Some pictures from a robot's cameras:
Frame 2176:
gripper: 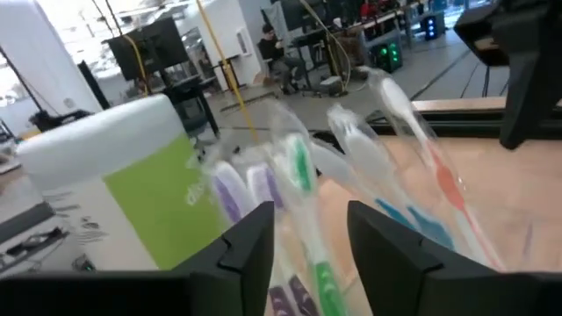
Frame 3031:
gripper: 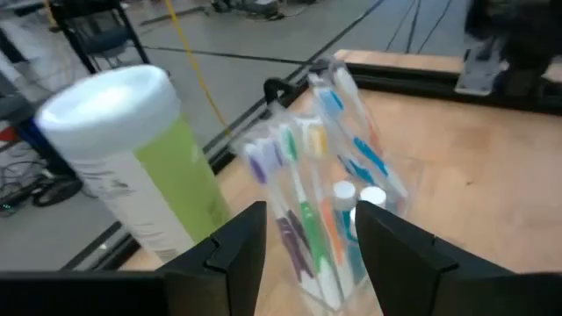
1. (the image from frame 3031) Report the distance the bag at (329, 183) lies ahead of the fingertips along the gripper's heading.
Roughly 117 millimeters ahead of the tips.
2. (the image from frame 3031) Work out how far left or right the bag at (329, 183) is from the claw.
Estimate: 28 millimeters to the right.
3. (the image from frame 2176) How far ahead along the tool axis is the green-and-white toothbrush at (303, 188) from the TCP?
29 millimeters from the fingertips.
